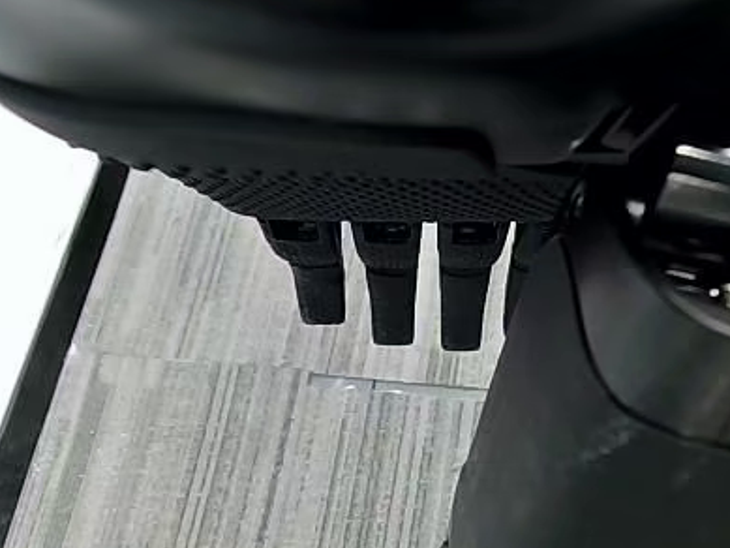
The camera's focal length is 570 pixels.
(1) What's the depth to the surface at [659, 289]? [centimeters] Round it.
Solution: 5 centimeters.
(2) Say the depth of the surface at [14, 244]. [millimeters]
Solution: 733 millimeters.
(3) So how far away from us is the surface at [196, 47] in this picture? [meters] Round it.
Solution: 0.05 meters.
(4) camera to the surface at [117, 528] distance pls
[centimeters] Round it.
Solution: 65 centimeters.
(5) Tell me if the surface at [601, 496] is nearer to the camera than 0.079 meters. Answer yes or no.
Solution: Yes.
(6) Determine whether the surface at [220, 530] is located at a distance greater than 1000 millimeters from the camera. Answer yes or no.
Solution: No.
